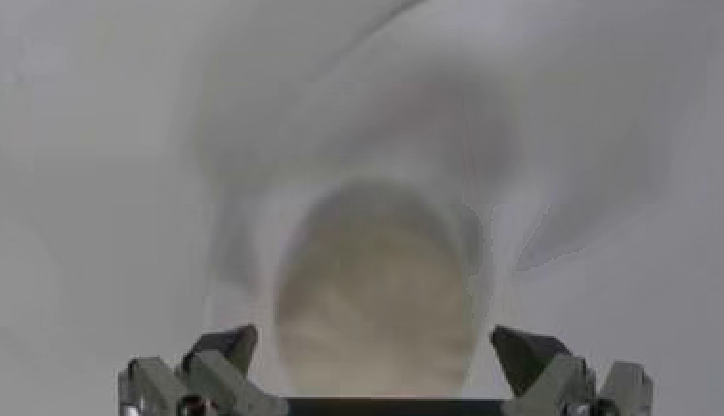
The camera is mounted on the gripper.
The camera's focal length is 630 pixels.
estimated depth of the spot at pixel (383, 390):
258 mm
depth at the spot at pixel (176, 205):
265 mm
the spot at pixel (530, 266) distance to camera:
260 mm
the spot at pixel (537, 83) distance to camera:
251 mm
